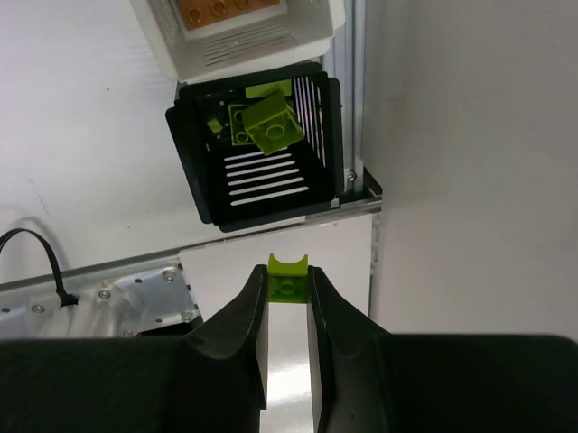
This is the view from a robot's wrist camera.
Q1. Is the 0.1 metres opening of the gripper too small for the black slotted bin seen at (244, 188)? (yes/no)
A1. no

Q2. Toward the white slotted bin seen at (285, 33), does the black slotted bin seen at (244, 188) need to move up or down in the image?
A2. up

